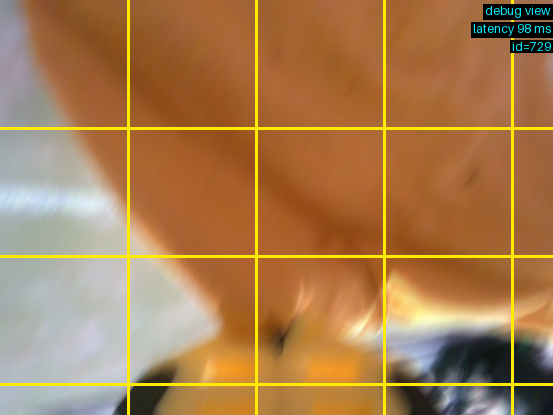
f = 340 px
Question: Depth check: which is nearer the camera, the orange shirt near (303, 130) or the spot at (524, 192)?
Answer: the orange shirt near (303, 130)

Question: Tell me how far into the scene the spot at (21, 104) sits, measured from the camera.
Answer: 11.0 cm

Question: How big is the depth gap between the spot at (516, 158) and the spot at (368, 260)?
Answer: 3.7 cm

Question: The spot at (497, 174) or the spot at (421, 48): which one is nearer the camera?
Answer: the spot at (421, 48)

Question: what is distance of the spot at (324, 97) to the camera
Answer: 14.9 cm

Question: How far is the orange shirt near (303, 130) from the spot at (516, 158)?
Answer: 15.5 cm

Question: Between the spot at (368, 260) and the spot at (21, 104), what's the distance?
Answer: 16.0 cm

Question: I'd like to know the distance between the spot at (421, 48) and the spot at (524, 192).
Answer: 13.4 cm

